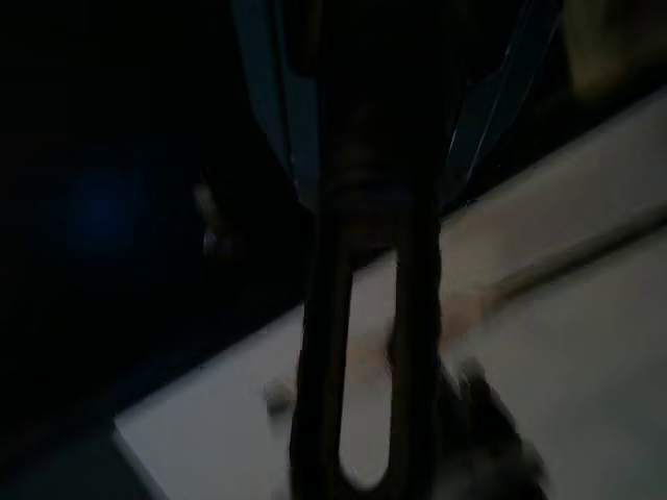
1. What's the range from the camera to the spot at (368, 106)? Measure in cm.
6.4 cm
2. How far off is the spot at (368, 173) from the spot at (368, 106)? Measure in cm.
1.0 cm
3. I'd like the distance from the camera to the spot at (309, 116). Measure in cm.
6.7 cm
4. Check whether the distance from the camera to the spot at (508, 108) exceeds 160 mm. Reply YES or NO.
NO
